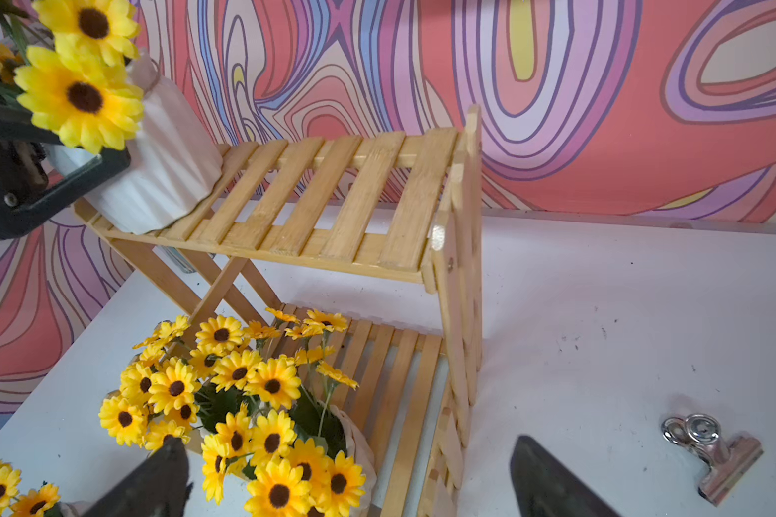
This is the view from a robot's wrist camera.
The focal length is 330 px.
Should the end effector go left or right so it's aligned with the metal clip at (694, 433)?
right

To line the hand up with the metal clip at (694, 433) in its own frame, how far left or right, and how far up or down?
0.298 m to the right, 0.166 m down

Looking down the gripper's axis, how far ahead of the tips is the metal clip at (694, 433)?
approx. 0.140 m

